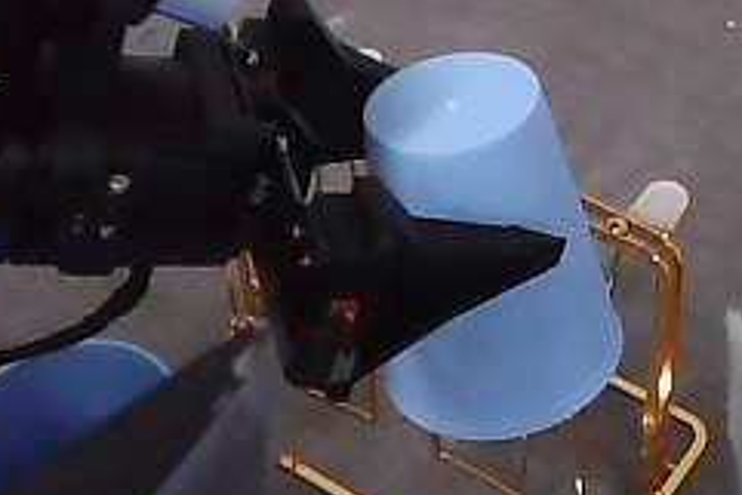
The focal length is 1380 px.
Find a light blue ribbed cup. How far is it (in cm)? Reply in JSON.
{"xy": [463, 142], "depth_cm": 39.0}
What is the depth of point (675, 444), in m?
0.63
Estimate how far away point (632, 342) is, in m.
0.69
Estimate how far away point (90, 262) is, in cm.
39.0
